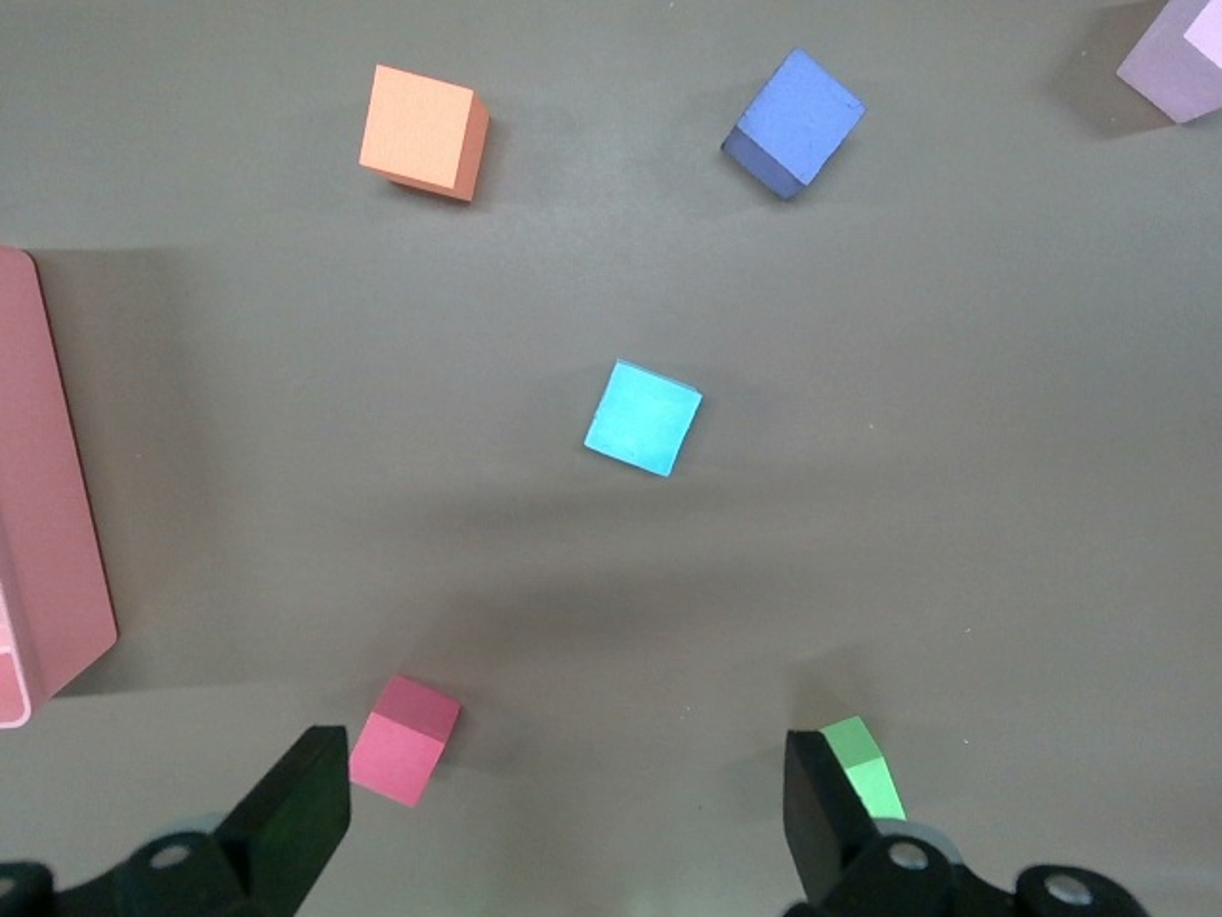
Prompt: What's the blue block at (646,409)'s width, in cm? Just the number.
Response: 6.1

Prompt: What's the z-distance of the blue block at (646,409) from the camera, in cm? Just the number.
Response: 48.8

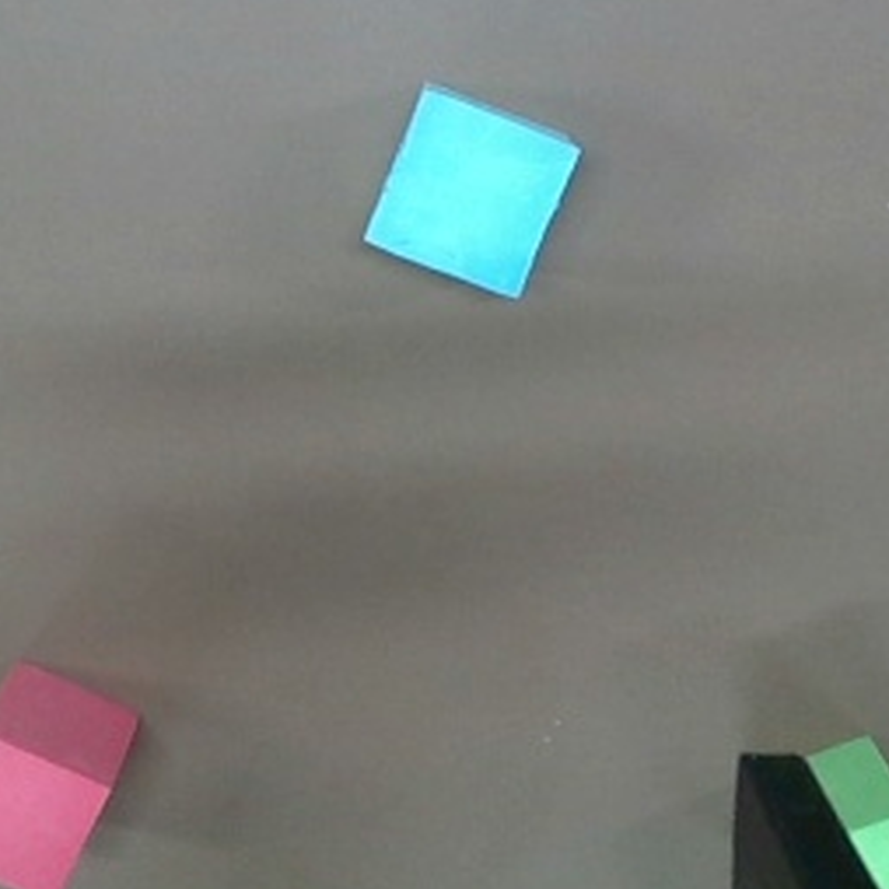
Prompt: What's the z-distance of the blue block at (474,187) from the camera, in cm? Just the number.
Response: 49.0

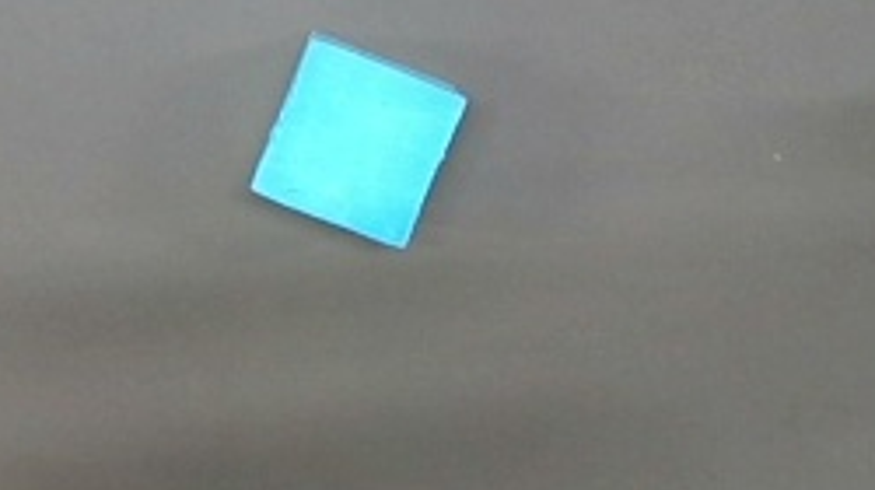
Prompt: What's the z-distance of the blue block at (362,131) from the camera, in cm? Just the number.
Response: 48.9

